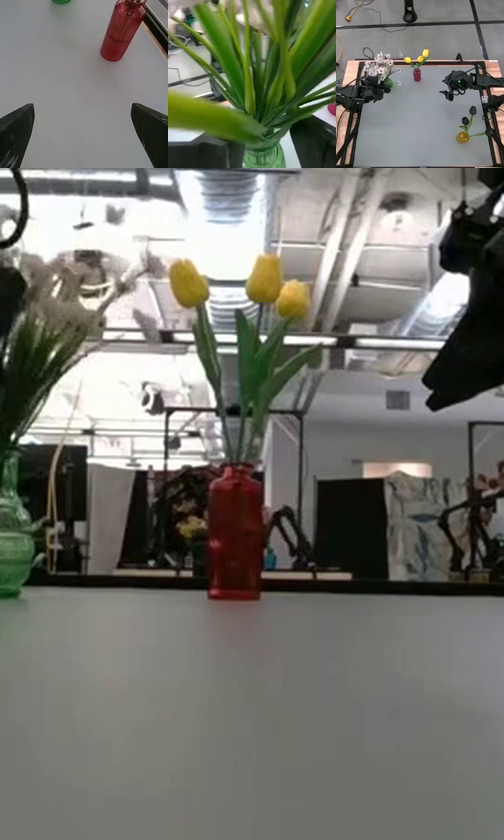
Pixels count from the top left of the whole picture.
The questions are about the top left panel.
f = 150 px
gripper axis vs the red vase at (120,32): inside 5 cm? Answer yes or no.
No.

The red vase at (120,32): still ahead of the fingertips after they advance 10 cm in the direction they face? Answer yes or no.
Yes.

